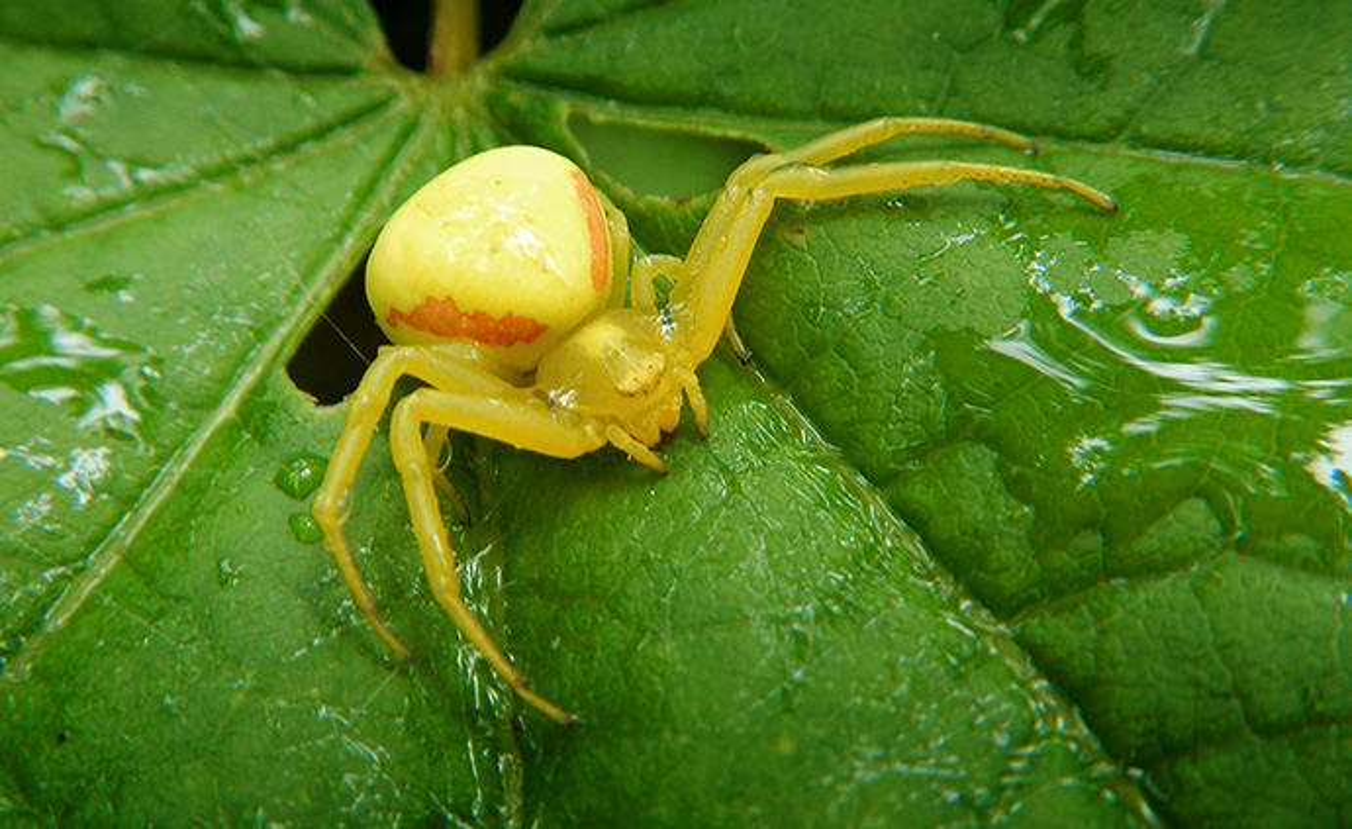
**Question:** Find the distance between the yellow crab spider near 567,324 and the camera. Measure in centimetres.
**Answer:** about 3.3 cm

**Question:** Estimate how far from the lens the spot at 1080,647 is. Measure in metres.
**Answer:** about 0.027 m

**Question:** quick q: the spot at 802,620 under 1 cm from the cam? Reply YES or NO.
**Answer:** NO

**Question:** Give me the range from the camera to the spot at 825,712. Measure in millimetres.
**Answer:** about 27 mm

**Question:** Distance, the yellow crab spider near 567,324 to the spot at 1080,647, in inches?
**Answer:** about 0.6 in

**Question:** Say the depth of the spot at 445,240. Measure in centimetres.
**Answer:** about 3.1 cm

